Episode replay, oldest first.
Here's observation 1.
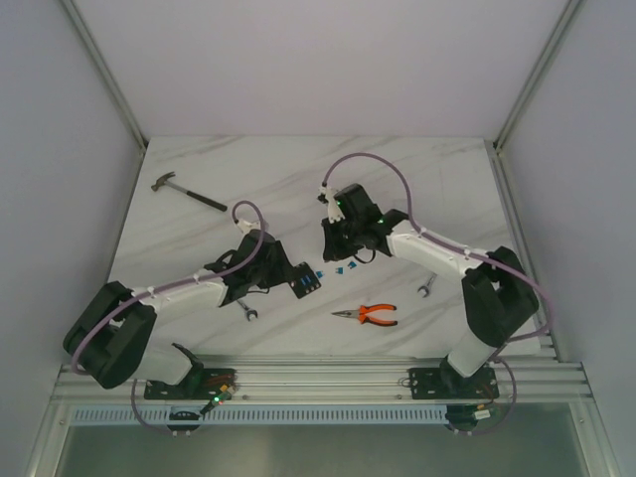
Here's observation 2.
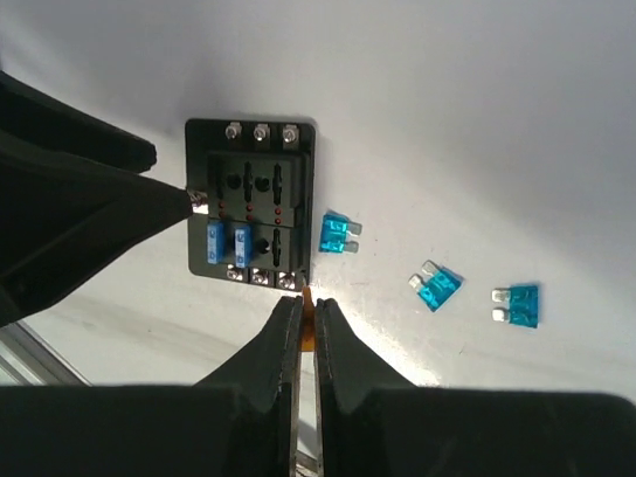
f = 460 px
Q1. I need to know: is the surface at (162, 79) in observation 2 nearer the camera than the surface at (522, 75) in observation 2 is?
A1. no

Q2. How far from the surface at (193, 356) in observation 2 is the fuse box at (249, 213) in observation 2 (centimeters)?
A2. They're about 11.1 centimetres apart.

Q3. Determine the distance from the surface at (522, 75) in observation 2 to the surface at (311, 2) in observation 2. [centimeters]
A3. It comes to 9.5 centimetres.

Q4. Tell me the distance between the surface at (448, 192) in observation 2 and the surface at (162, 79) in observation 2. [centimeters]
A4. About 15.5 centimetres apart.

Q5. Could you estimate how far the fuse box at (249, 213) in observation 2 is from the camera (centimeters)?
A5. It's roughly 21.6 centimetres from the lens.

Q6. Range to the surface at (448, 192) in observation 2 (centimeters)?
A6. Estimated at 20.4 centimetres.

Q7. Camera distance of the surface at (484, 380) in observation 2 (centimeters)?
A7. Around 22.0 centimetres.

